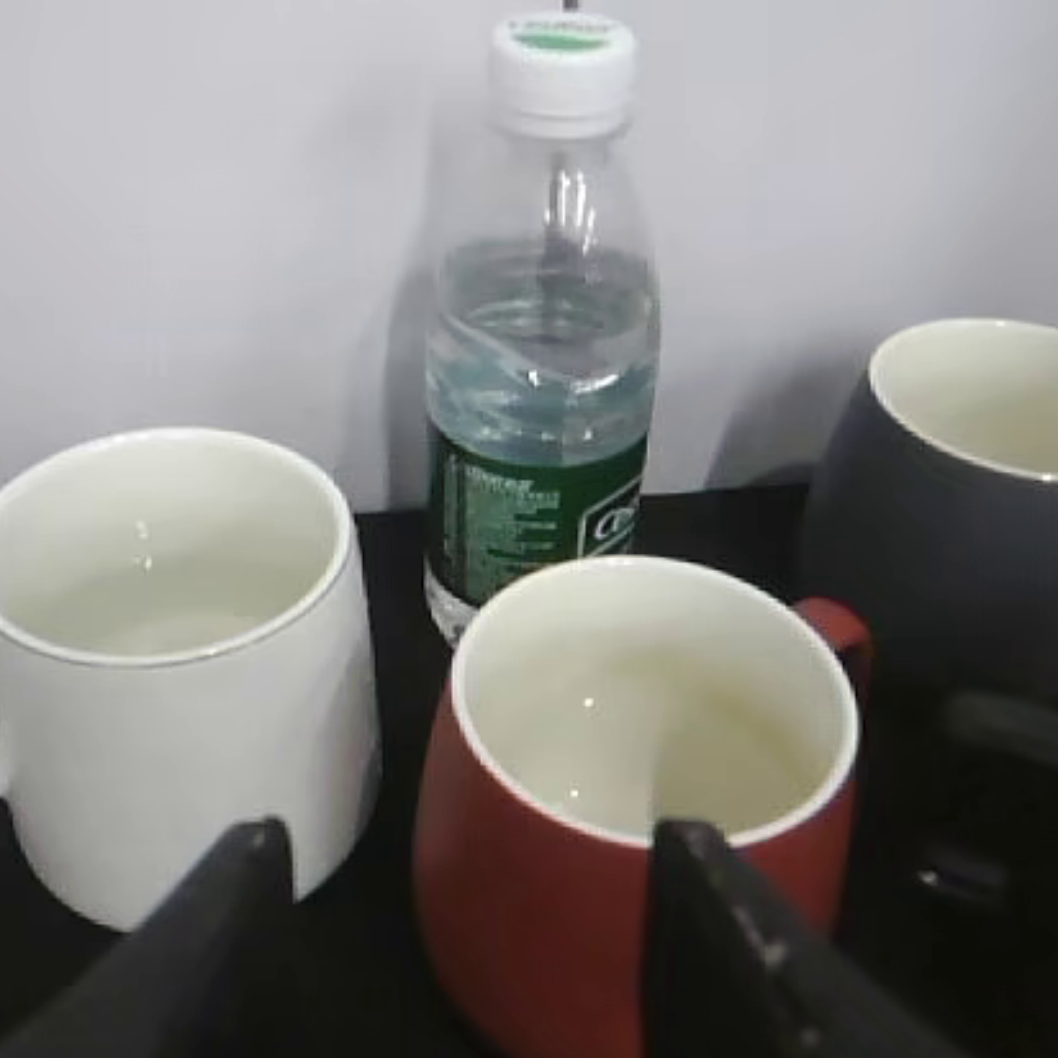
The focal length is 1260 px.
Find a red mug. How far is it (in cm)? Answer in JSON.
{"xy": [633, 797], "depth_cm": 27.1}
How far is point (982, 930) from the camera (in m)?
0.270
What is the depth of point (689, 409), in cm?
38.9
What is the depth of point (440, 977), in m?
0.260
